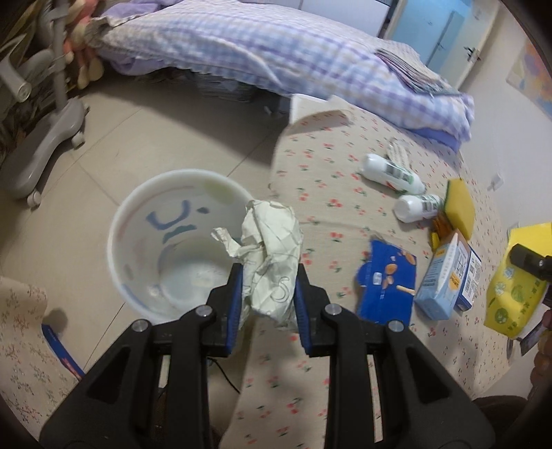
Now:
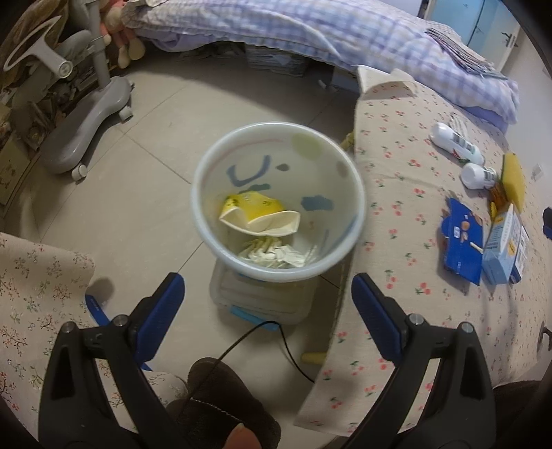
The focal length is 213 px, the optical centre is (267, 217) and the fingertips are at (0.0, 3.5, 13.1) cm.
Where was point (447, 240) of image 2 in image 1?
[363, 290]
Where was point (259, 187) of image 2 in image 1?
[184, 228]
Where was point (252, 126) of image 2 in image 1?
[168, 174]
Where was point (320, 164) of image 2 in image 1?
[235, 208]
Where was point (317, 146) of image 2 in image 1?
[229, 192]
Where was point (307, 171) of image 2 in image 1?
[225, 214]
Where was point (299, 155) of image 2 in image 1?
[215, 200]
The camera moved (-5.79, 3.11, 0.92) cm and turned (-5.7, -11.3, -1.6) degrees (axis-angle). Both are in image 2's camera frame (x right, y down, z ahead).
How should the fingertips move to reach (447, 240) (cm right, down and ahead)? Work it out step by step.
Match in image 1: (363, 290)
Lens distortion: too large to triangulate
Depth ~ 16.1 cm
Right of the camera ~ 18.6 cm
Down from the camera ~ 2.4 cm
Offset = (right, down, depth) - fingertips = (18.6, 2.4, 16.1) - (0.0, 3.5, 13.1) = (18.6, -1.1, 3.0) cm
Would the fingertips close on that exact spot? no
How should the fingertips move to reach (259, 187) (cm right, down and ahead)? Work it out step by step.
Match in image 1: (184, 228)
Lens distortion: too large to triangulate
Depth ~ 36.4 cm
Right of the camera ~ -1.5 cm
Down from the camera ~ -5.2 cm
Offset = (right, down, depth) - fingertips = (-1.5, -5.2, 36.4) - (0.0, 3.5, 13.1) = (-1.5, -8.7, 23.3) cm
Would the fingertips close on that exact spot? no
